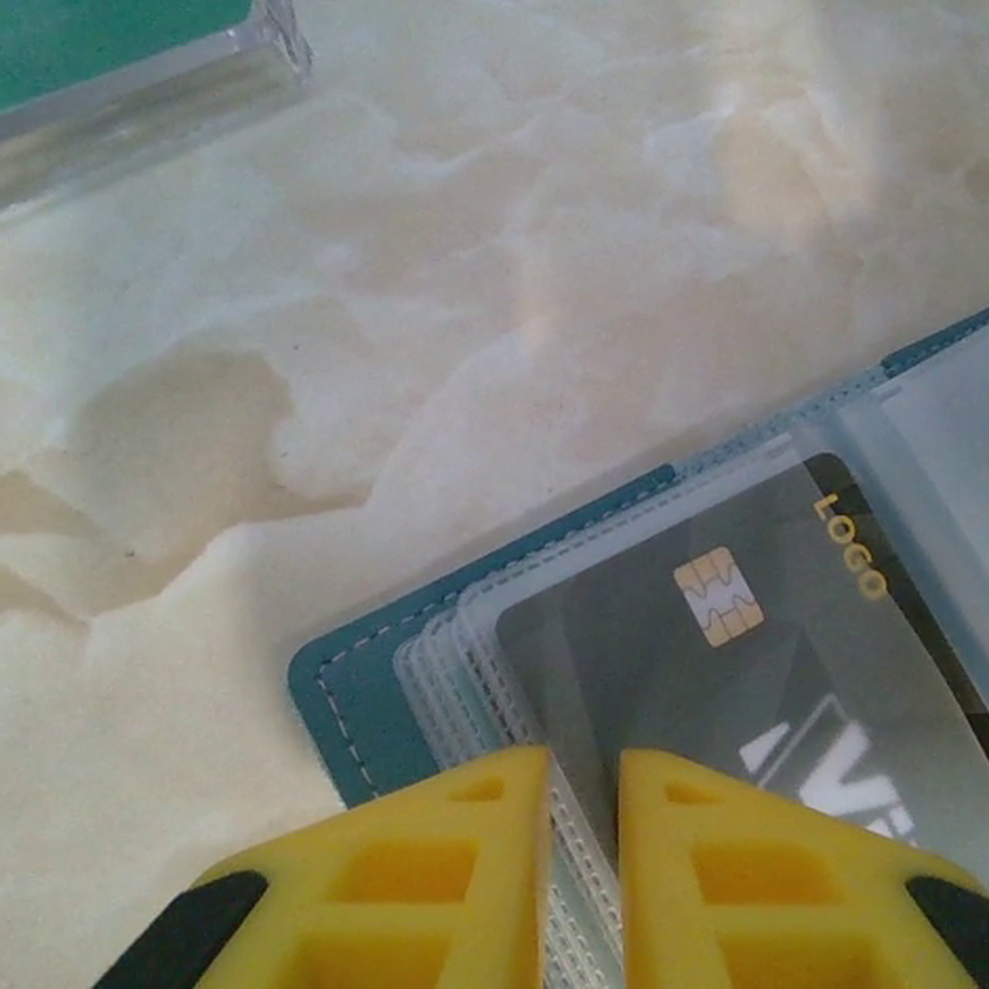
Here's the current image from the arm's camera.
Before grasping the dark card at (x=802, y=676), does the gripper need to go left?
no

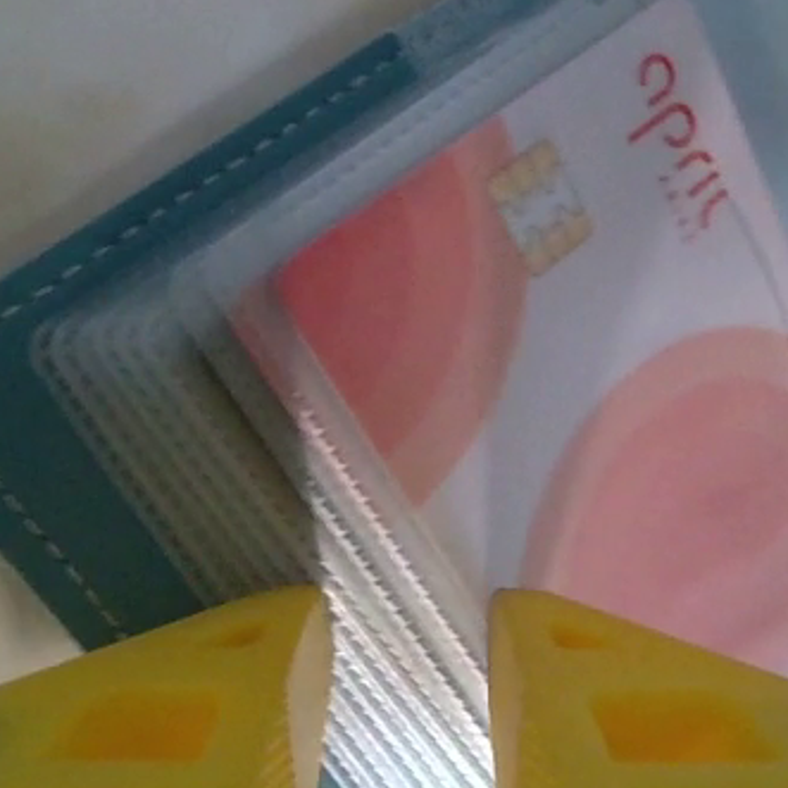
Before grasping the open slate-teal stitched card holder at (x=8, y=453), does the gripper need to go left?
yes

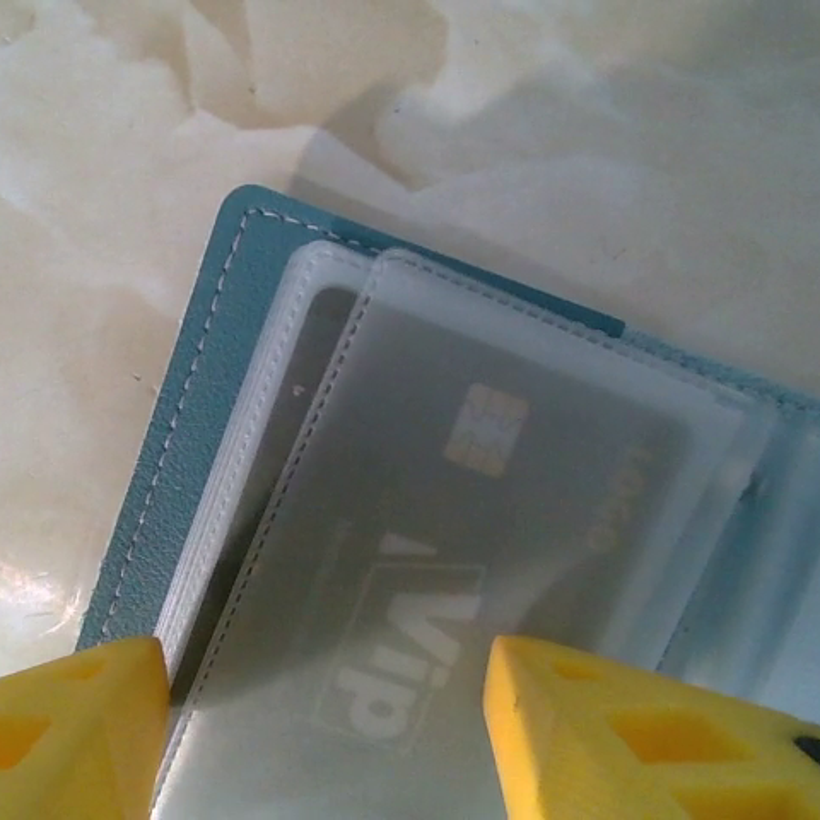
Before grasping the card holder at (x=176, y=458), does the gripper need to go left?
yes

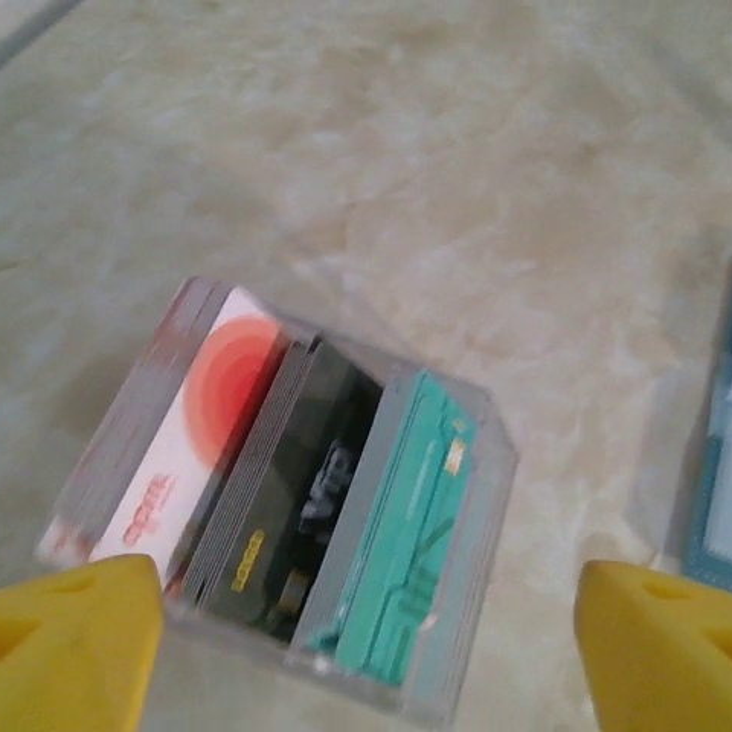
Before grasping the teal-green card at (x=412, y=526), does the gripper need to go left?
no

